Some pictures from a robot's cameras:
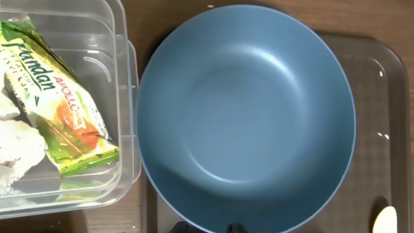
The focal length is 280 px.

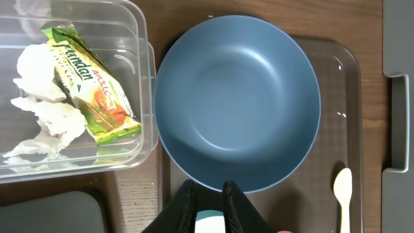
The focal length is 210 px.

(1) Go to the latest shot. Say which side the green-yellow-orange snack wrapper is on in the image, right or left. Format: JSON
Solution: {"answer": "left"}
